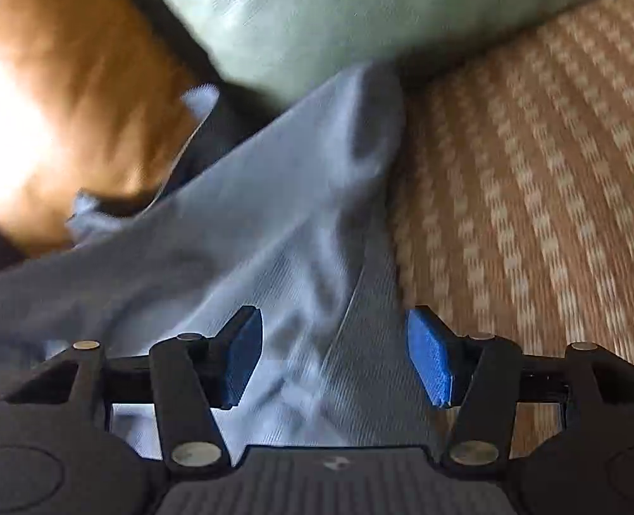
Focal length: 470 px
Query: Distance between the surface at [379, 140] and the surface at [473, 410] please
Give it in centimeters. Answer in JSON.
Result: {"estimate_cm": 20.6}
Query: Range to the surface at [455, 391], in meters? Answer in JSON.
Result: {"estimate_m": 0.096}
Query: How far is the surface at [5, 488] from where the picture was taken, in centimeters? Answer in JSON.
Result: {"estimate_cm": 4.6}
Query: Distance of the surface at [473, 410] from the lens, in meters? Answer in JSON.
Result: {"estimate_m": 0.070}
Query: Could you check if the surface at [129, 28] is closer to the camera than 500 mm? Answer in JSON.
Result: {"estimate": true}
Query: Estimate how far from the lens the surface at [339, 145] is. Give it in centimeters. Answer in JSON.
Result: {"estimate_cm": 25.4}
